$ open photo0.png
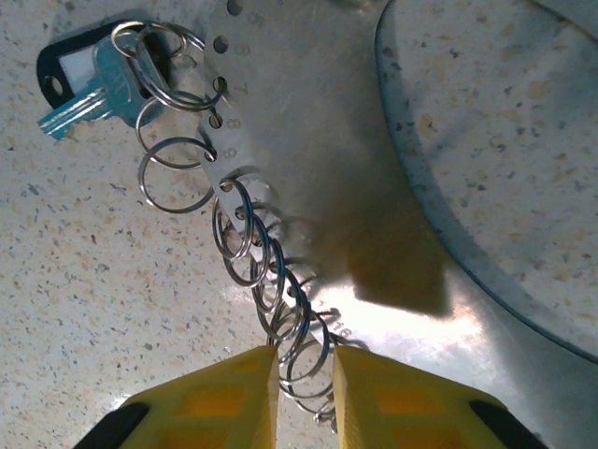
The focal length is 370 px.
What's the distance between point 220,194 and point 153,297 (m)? about 0.054 metres
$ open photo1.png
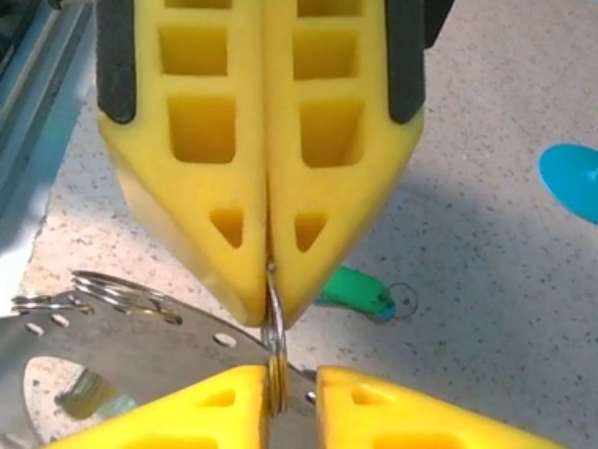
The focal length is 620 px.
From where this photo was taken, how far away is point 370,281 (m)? about 0.320 metres
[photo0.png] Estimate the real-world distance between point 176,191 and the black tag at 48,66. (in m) about 0.055 metres
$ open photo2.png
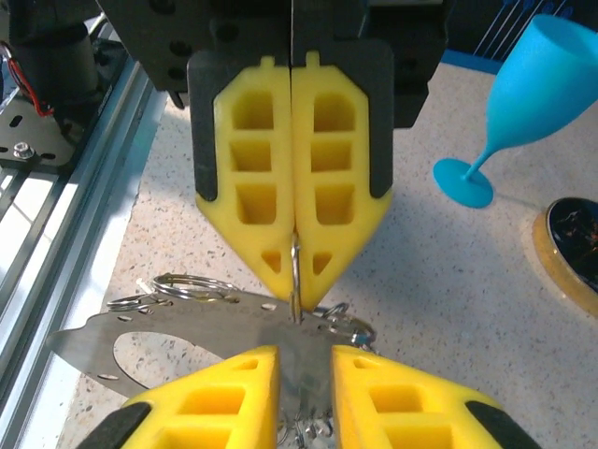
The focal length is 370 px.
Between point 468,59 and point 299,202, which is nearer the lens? point 299,202
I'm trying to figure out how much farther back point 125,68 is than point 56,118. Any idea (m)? about 0.081 metres
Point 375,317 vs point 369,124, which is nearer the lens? point 369,124
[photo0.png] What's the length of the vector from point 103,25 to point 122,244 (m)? about 0.070 metres
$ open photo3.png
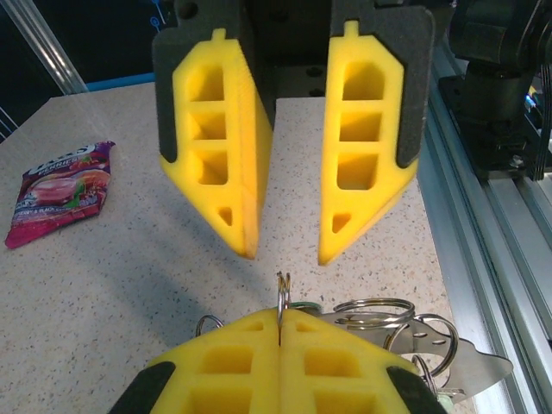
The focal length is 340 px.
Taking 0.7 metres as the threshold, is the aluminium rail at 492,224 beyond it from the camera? no
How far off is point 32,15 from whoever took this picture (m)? about 0.657 metres
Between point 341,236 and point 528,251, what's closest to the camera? point 341,236
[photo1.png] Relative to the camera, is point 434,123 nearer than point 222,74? no
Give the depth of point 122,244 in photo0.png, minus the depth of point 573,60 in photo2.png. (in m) -0.133 metres
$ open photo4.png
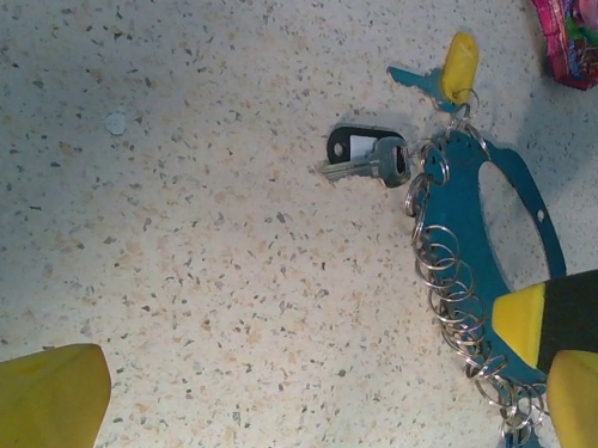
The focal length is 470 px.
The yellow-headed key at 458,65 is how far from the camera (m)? about 0.262 metres
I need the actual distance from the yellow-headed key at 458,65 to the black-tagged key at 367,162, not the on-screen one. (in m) about 0.095 metres
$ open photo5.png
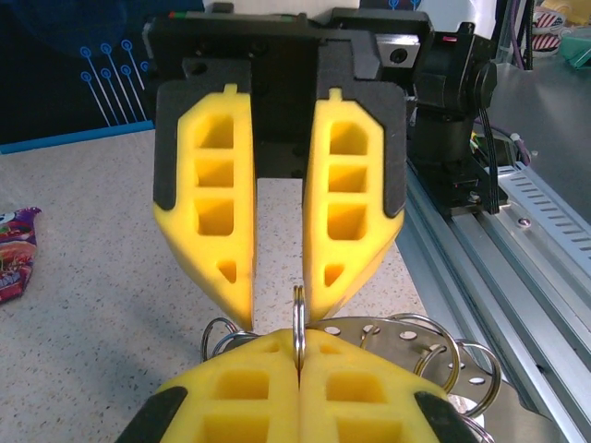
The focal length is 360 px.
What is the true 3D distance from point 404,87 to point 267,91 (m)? about 0.054 metres
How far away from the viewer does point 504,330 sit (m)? about 0.260 metres
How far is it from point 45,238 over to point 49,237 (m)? about 0.004 metres
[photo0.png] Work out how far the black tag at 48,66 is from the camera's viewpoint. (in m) about 0.114 metres
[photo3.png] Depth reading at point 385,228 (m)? about 0.312 metres
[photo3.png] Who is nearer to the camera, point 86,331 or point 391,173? point 391,173
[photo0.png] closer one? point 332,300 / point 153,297 point 332,300
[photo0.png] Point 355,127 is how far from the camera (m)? about 0.094 metres
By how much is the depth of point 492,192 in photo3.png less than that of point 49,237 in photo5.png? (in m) 0.110 metres
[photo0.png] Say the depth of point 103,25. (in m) about 0.105 metres
